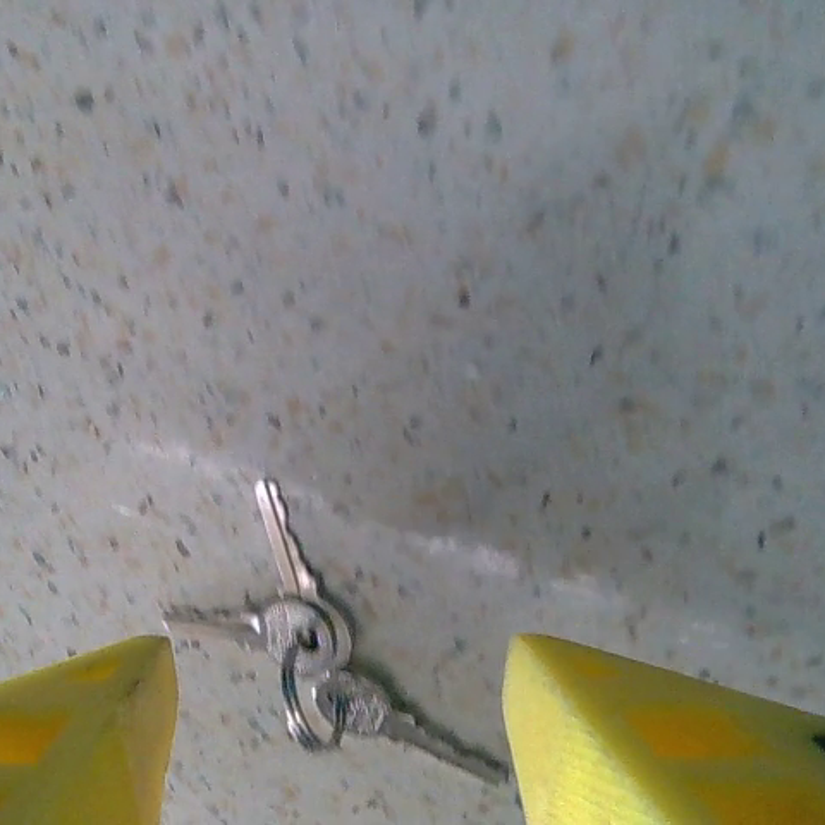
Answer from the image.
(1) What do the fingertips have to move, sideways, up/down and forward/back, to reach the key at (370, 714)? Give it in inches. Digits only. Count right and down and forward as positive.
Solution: [+0.3, +1.6, +1.0]
